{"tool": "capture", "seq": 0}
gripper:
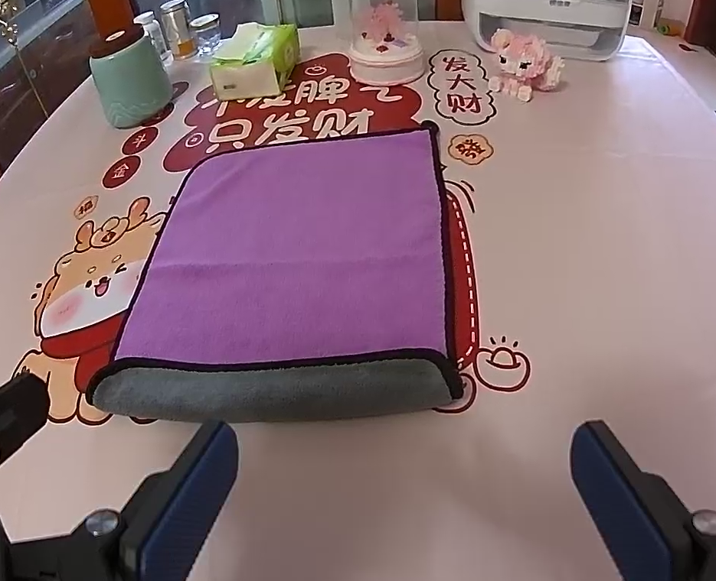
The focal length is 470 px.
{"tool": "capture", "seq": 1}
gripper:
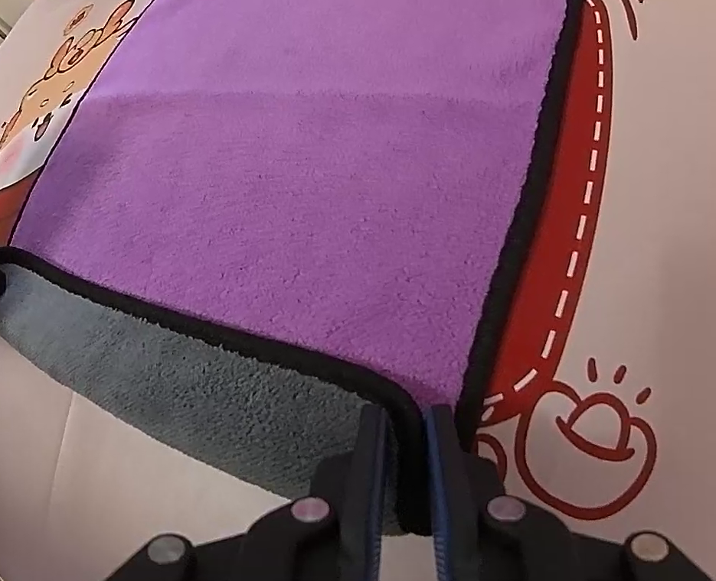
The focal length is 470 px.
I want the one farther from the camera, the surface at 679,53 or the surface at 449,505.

The surface at 679,53 is farther.

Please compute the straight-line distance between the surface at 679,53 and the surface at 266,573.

Approximately 221 mm.

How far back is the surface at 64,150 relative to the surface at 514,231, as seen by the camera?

About 104 mm further away.

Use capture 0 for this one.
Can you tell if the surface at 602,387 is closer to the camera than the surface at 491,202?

yep

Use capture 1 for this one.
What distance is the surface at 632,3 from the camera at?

The camera is 157 mm from the surface at 632,3.

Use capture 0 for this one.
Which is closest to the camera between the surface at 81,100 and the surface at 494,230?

The surface at 494,230, it seems.

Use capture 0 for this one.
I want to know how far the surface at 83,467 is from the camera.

I'd estimate 317 mm.

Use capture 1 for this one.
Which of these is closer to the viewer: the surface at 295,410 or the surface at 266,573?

It looks like the surface at 266,573 is nearer.

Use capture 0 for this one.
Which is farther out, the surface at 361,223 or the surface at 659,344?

The farther one is the surface at 361,223.

